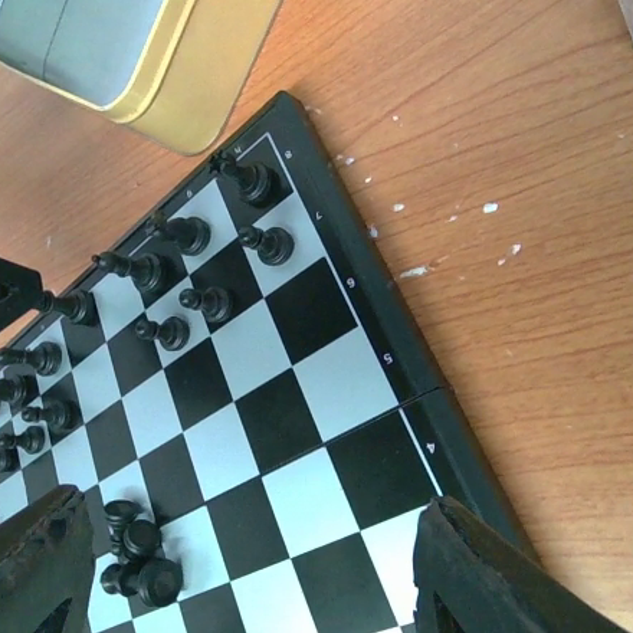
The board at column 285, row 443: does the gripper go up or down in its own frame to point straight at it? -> down
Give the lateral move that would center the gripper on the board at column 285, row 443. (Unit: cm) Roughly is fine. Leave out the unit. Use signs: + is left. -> -1
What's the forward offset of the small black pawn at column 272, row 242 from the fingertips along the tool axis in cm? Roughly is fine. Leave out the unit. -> 14
